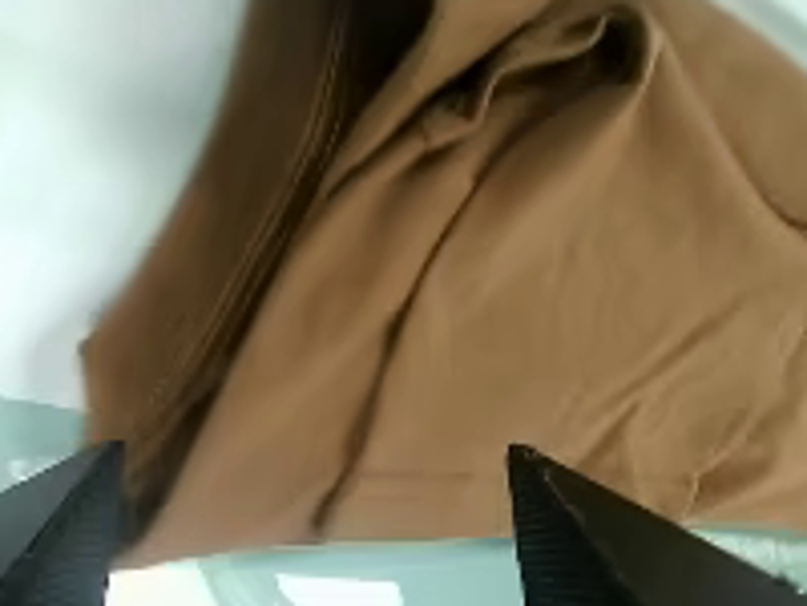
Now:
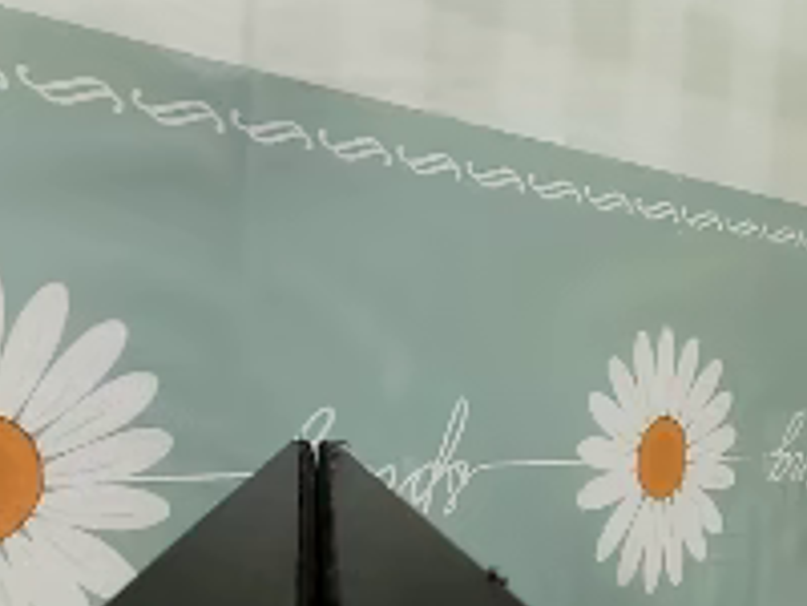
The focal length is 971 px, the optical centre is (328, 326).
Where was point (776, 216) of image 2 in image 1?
out of view
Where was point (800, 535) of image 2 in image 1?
out of view
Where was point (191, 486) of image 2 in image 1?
out of view
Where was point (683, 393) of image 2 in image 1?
out of view
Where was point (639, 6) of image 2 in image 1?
out of view
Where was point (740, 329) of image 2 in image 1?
out of view
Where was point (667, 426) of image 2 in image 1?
out of view
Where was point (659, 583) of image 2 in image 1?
out of view
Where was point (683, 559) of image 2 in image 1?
out of view
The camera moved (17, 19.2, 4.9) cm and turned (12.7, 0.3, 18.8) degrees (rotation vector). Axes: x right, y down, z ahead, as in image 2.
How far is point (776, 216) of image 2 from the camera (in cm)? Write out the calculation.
Same point in image 1: out of view, so can't triangulate
Depth ≈ 49.8 cm
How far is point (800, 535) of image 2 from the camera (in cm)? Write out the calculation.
Same point in image 1: out of view, so can't triangulate
Depth ≈ 52.6 cm
